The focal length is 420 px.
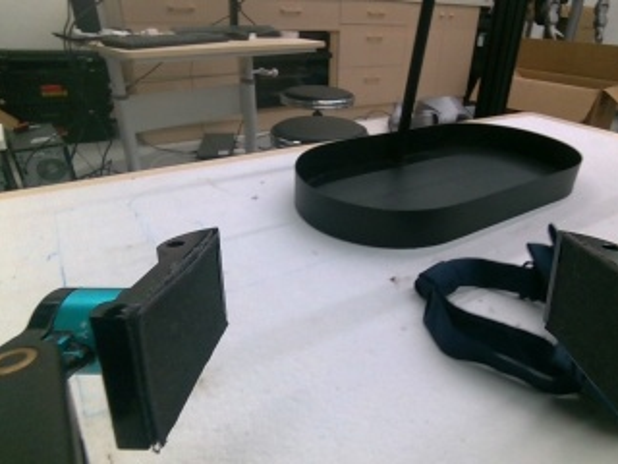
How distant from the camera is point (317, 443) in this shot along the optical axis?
16.3cm

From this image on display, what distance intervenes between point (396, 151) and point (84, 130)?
8.448 feet

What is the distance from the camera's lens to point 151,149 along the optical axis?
99.09 inches

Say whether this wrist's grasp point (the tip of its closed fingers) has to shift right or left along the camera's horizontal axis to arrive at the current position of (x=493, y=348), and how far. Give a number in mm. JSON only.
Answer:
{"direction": "right", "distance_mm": 67}

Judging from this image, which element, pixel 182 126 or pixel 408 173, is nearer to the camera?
pixel 408 173

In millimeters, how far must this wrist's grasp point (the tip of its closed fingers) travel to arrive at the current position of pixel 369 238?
178

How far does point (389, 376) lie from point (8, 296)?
21.4cm

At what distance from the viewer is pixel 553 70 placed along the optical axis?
1770mm

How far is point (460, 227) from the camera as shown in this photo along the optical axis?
0.29 meters

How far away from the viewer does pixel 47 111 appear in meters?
2.44

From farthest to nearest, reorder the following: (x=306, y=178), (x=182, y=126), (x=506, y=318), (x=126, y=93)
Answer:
(x=182, y=126)
(x=126, y=93)
(x=306, y=178)
(x=506, y=318)

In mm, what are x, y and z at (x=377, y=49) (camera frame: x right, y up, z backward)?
(479, 1271, -2881)

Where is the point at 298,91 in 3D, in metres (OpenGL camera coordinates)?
(-0.044, 0.611, -1.838)

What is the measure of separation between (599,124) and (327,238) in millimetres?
1812

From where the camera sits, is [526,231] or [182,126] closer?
[526,231]

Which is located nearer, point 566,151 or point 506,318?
point 506,318

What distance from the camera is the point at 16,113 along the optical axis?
2390mm

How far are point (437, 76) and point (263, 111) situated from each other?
145.9 cm

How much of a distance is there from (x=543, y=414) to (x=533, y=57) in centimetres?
207.9

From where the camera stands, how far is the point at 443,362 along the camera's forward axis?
0.20m

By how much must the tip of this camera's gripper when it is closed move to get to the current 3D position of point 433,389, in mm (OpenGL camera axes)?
(37, -63, -71)

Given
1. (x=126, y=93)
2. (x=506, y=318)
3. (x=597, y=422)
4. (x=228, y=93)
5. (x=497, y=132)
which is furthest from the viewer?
(x=228, y=93)

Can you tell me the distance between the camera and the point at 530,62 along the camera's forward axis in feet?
6.03

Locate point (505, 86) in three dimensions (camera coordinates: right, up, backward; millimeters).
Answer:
(713, 531, -1466)

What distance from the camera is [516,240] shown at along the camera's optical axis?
0.979ft

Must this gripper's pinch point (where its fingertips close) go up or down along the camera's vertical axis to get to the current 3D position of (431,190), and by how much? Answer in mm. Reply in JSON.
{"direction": "up", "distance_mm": 46}

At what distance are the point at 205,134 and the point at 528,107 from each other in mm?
1804
